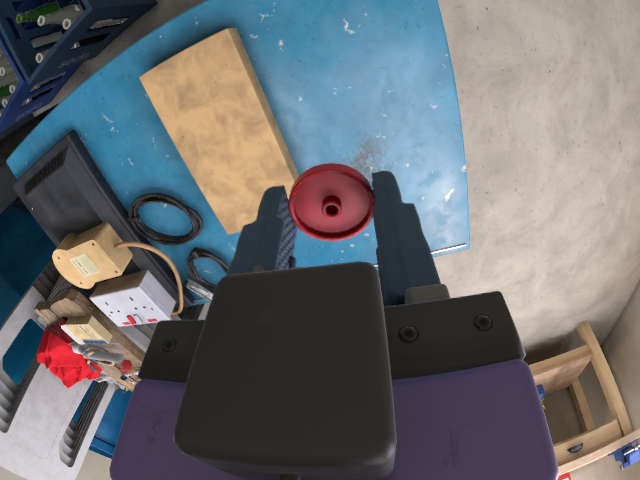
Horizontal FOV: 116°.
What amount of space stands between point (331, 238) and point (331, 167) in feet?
0.131

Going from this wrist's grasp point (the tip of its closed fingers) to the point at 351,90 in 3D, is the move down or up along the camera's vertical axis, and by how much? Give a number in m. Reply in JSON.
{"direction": "up", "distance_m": 0.141}

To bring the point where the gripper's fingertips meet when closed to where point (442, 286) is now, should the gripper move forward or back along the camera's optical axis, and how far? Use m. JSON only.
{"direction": "back", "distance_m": 0.072}

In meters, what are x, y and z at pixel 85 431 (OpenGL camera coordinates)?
(-0.739, -0.603, -0.675)

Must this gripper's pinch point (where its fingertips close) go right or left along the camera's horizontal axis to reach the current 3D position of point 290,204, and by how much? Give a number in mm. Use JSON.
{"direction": "left", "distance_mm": 20}

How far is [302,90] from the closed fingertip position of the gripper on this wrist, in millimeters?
212

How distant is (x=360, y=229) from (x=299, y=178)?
0.133 feet

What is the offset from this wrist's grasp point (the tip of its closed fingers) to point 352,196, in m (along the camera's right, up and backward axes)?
(0.010, 0.002, 0.005)

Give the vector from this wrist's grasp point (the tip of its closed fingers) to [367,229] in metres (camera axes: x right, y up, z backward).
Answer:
(0.059, -0.004, -0.274)

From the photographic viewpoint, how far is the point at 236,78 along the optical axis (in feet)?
0.911

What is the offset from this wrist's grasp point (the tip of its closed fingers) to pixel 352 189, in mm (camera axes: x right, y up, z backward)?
(10, 5, 7)

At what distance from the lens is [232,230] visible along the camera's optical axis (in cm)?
40.2

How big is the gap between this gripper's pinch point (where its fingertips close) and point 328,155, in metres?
0.221

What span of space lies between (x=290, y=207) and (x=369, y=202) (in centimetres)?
3.9

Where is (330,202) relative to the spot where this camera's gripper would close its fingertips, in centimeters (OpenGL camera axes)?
(-0.1, -0.1, 1.0)

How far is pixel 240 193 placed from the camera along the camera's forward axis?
36.6cm

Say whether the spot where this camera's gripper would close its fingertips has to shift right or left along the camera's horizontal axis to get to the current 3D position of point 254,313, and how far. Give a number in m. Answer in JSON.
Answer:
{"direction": "left", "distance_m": 0.017}

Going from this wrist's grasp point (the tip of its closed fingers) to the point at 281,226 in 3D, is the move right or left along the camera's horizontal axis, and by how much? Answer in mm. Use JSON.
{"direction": "left", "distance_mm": 22}

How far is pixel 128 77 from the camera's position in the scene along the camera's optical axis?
29.5 centimetres

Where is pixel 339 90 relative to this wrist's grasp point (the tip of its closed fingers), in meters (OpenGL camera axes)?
(0.015, 0.140, -0.155)
